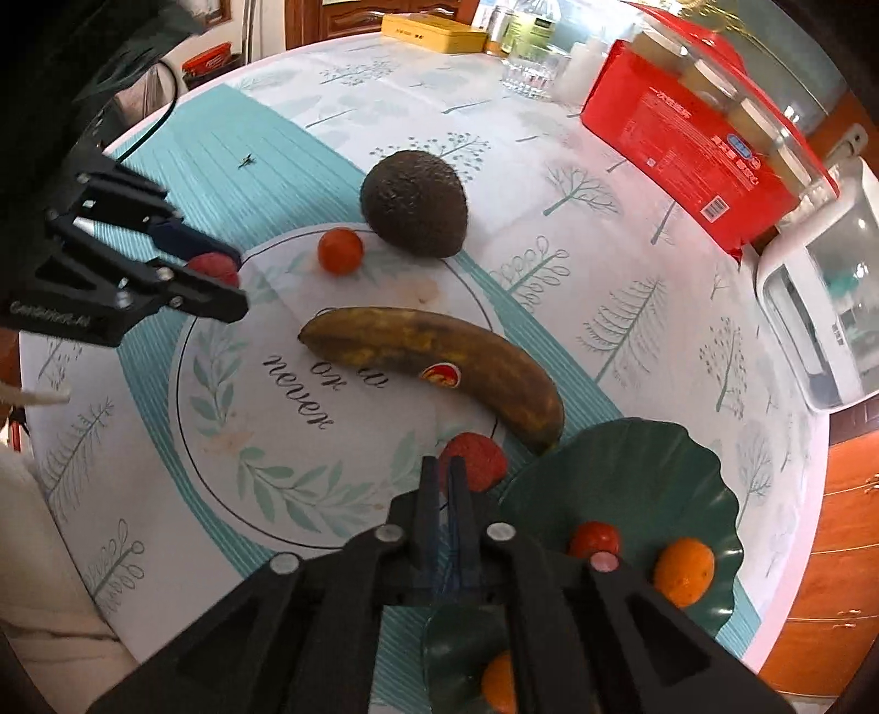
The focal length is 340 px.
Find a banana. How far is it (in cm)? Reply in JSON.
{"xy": [444, 350], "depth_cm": 15.4}
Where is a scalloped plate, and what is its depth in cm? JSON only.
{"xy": [633, 474], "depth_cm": 16.9}
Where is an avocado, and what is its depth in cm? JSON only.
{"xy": [413, 201], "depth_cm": 16.1}
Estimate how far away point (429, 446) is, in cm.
17.0
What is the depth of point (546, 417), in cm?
16.0
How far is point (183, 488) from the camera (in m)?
0.137
